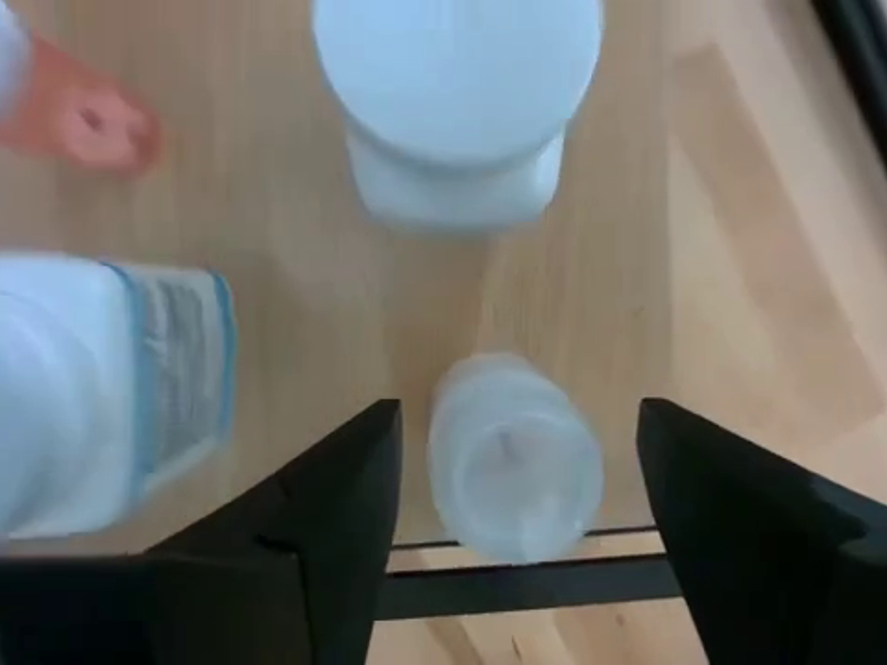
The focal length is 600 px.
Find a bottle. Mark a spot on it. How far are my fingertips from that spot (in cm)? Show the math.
Where the fingertips would meet: pixel (535, 429), depth ≈ 10.9 cm
Bottle: pixel (65, 353), depth ≈ 10.2 cm
Ahead = object depth − fingertip depth = 10.2 − 10.9 = -0.7 cm
Right of the fingertips ≈ -8.1 cm
Down from the fingertips ≈ -1.4 cm
Straight-line distance = √(ahead² + right² + down²) = √((-0.7)² + (-8.1)² + (-1.4)²) = 8.2 cm
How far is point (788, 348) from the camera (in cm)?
34.4
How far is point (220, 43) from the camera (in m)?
0.18
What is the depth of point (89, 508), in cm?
10.6
